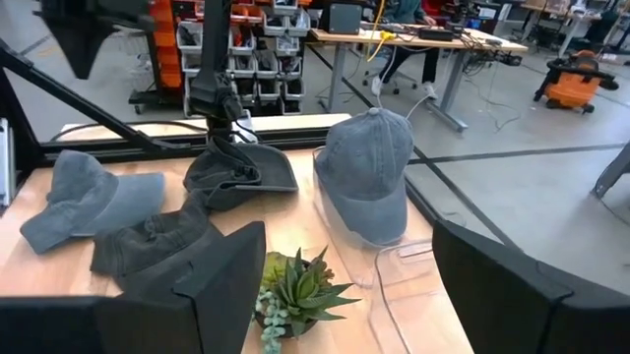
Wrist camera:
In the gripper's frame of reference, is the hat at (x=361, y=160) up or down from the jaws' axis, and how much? For the arm to point straight at the hat at (x=361, y=160), its up/down shift in the gripper frame is 8.5 centimetres down.
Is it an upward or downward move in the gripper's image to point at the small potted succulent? Per the wrist feed, pointing the jaws at the small potted succulent needs a move down.
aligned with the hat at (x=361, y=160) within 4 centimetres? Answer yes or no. No
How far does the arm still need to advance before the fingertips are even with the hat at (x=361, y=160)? Along where the gripper points, the separation between its tips and the hat at (x=361, y=160) is 35.4 centimetres.
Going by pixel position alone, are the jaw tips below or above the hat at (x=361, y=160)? The jaw tips appear below the hat at (x=361, y=160) in the picture.
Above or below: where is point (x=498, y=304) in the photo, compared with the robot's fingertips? Point (x=498, y=304) appears below the robot's fingertips in the photo.
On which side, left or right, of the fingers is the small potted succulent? Horizontally, the small potted succulent is offset from the gripper to the left.
